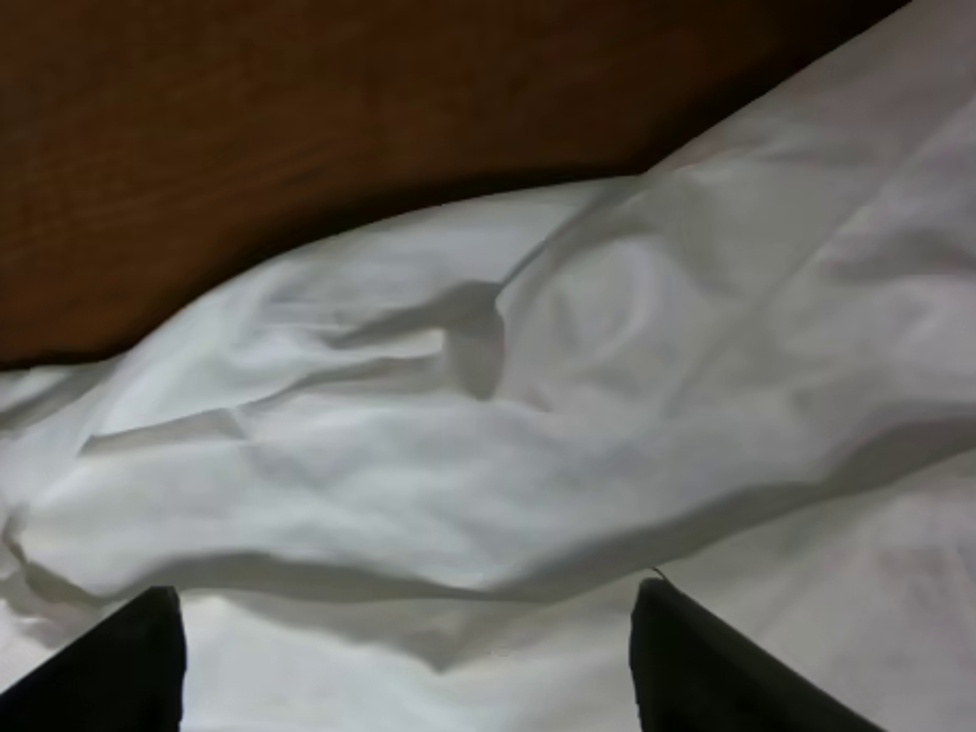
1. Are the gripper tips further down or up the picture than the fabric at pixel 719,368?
The gripper tips are further down in the picture.
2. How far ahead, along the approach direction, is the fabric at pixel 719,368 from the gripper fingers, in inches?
It's 4.8 in.
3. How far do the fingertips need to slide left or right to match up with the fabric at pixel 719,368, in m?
I'd say 0.096 m to the right.
